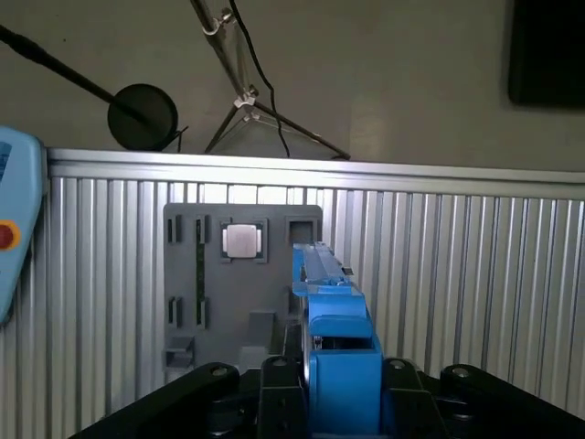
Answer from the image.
1. please estimate depth for pixel (218, 419)
(in cm) Return JSON.
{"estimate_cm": 10.3}
2. Please verify whether the lens is less than 20 centimeters from pixel (71, 311). Return JSON.
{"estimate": false}
3. depth from camera for pixel (326, 81)
(in cm) Return JSON.
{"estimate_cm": 126.8}
4. I wonder if pixel (163, 175) is further away from the camera than pixel (180, 149). Return JSON.
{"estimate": false}
